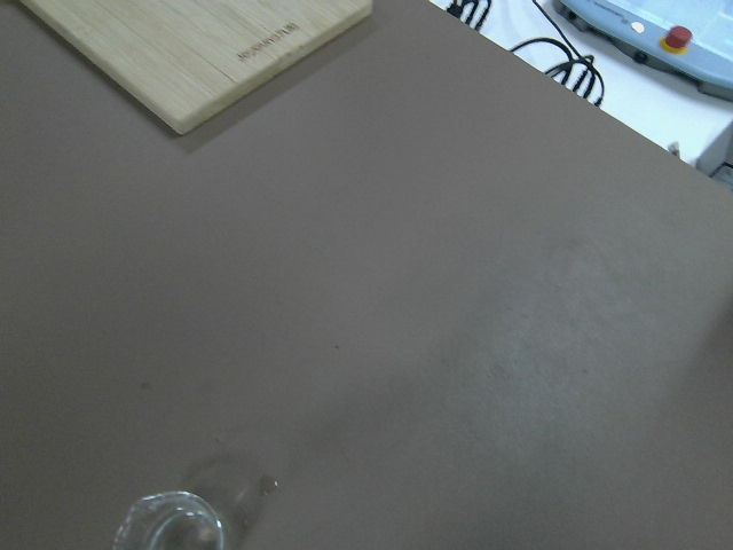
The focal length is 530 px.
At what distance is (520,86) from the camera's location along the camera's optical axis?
503mm

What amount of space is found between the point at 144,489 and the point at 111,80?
34.7cm

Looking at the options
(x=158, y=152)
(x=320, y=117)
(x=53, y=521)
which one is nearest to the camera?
(x=53, y=521)

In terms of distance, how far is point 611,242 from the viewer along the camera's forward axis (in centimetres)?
42.5

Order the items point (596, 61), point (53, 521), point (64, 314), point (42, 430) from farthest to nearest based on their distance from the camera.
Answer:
point (596, 61)
point (64, 314)
point (42, 430)
point (53, 521)

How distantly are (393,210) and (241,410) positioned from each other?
0.626 feet

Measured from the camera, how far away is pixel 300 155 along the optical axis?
17.36 inches

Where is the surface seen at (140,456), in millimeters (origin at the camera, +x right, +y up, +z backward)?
(-137, -111, -319)

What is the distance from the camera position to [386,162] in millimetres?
445

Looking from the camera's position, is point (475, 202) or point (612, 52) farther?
point (612, 52)

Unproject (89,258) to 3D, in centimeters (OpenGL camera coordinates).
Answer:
(-19.9, 1.1, -38.0)

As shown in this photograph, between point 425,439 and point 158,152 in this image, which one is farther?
point 158,152

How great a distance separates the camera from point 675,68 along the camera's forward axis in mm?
656

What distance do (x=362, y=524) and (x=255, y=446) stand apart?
0.260 ft

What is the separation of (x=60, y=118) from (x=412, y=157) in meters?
0.295

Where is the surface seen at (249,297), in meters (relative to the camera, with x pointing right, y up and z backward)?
(-0.084, -0.017, -0.375)

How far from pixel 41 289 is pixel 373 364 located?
23.5cm

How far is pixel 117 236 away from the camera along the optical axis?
0.390 metres

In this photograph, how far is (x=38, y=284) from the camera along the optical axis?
367mm

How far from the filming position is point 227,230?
40.0 centimetres

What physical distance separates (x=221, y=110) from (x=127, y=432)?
271mm

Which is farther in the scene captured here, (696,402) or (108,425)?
(696,402)

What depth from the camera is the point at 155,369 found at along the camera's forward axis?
345mm
